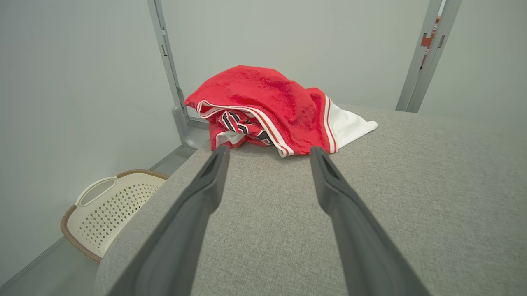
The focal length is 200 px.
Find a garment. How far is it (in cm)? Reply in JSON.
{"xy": [266, 112], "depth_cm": 29.7}
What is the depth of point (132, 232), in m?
0.225
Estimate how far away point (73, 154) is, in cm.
48.8
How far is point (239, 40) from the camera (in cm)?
77.7
